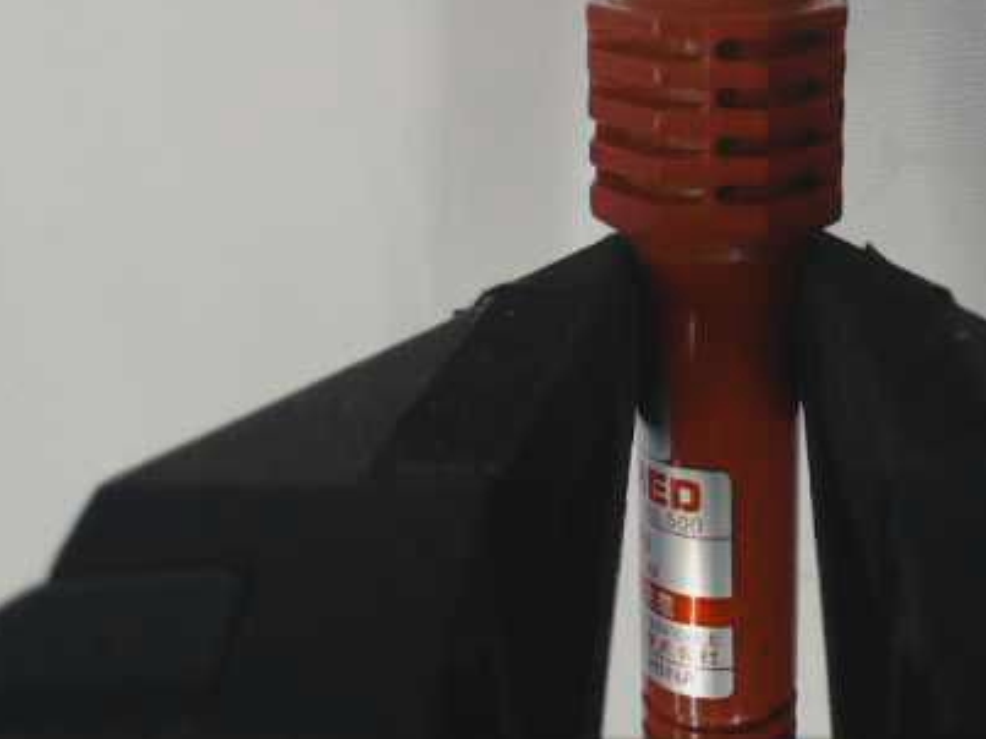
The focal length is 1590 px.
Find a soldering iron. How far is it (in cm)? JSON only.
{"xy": [713, 407], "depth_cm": 15.2}
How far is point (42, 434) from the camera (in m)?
0.224
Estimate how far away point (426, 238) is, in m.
0.215
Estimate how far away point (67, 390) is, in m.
0.221
